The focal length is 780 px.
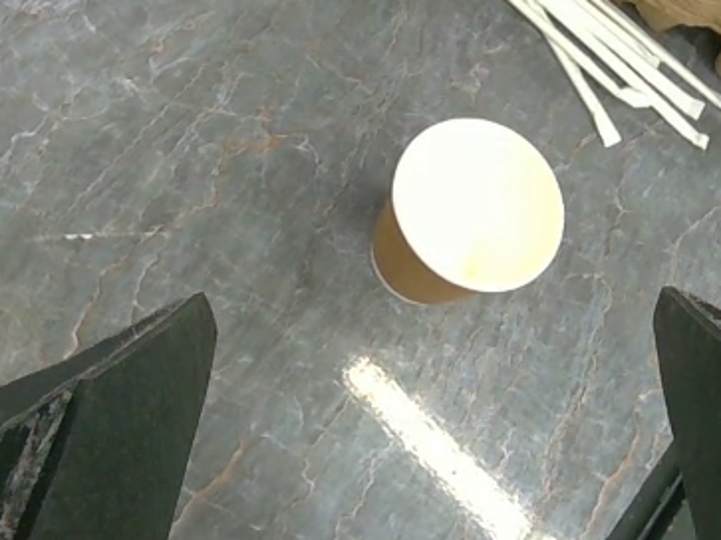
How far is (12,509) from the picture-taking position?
8.7 cm

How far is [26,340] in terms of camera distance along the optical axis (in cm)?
39.4

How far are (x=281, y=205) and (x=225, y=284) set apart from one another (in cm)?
5.5

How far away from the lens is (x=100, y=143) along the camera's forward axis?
427 millimetres

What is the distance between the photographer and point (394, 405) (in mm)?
430

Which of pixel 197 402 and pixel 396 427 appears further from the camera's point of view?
pixel 396 427

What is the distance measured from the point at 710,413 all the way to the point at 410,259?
0.259m

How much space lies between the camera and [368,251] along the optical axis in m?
0.449

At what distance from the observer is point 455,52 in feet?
1.641

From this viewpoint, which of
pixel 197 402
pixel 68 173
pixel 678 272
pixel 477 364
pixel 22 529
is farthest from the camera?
pixel 678 272

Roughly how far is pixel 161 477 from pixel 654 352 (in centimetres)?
41.2

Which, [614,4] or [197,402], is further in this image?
[614,4]

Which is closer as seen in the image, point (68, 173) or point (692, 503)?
point (692, 503)

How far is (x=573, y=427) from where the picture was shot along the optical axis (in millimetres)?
451

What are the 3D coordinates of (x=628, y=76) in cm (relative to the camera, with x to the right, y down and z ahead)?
(18.8, -13.6, 52.4)

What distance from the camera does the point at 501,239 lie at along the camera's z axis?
15.01 inches

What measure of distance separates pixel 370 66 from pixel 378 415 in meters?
0.212

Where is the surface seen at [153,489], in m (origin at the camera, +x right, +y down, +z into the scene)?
(-0.031, 0.034, 0.126)

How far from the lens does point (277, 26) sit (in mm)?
472

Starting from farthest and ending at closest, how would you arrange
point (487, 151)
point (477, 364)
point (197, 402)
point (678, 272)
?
point (678, 272), point (477, 364), point (487, 151), point (197, 402)

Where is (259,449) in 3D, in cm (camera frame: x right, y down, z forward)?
(-5.0, 9.0, 40.7)

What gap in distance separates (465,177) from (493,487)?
17.3cm

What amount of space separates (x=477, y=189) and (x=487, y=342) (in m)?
0.106
